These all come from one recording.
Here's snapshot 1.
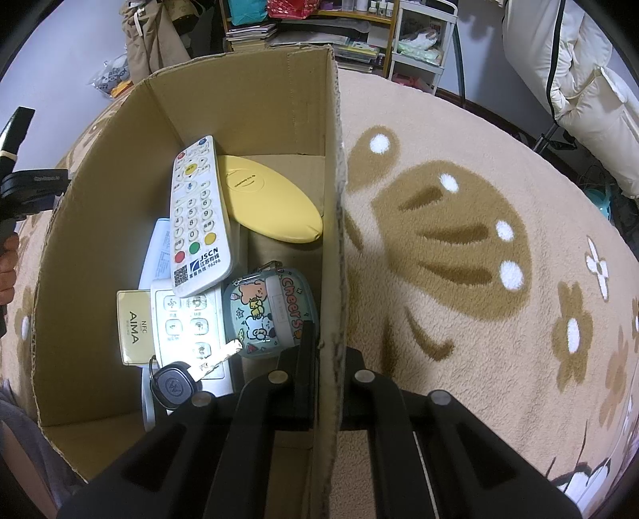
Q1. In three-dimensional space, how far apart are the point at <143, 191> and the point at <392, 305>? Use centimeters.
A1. 20.7 cm

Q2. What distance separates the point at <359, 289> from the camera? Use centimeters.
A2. 17.3 cm

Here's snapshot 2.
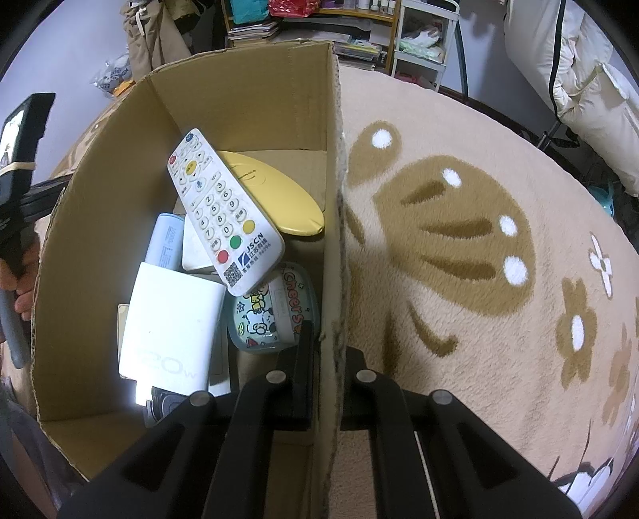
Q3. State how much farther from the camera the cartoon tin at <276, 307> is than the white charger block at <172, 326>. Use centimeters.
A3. 3.2 cm

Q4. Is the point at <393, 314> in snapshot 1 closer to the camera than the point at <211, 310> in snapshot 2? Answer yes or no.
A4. no

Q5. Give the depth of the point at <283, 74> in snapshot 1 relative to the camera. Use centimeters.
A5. 13.1 cm

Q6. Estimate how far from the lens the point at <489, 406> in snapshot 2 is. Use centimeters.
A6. 13.3 cm

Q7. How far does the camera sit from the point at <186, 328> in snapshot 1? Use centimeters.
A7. 13.0 cm

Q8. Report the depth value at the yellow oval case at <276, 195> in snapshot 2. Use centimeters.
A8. 16.4 cm

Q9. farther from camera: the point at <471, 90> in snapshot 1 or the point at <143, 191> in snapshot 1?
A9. the point at <471, 90> in snapshot 1

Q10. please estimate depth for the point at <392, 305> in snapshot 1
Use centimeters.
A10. 16.9 cm

